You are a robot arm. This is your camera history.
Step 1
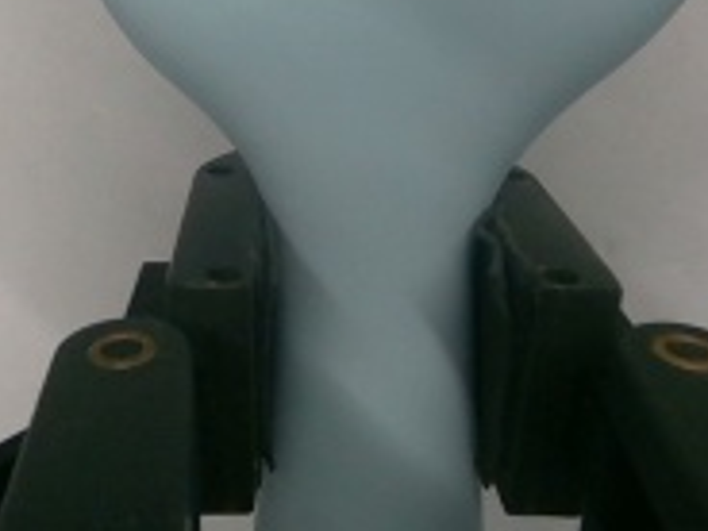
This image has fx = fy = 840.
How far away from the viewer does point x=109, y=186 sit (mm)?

158 millimeters

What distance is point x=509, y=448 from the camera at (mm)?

81 millimeters

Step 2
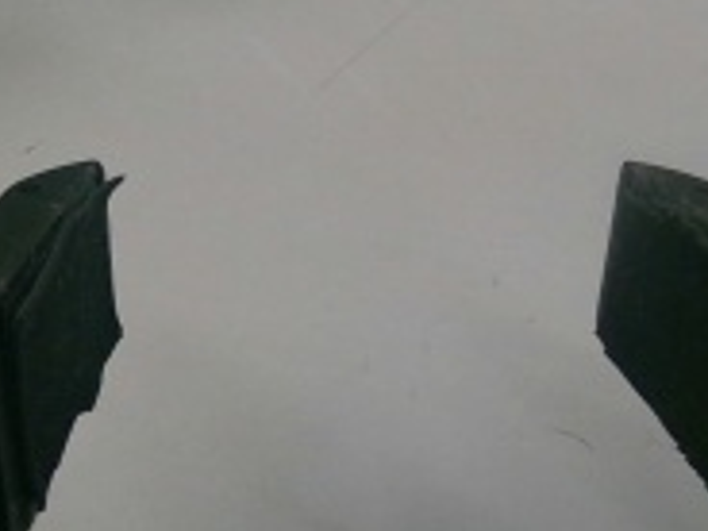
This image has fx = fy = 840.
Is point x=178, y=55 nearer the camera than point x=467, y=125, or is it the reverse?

point x=467, y=125

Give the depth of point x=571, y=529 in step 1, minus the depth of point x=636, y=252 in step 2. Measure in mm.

46 millimeters

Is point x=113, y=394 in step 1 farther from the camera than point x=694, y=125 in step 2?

nope

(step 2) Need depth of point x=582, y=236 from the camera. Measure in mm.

187 millimeters

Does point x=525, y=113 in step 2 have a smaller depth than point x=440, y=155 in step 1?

nope

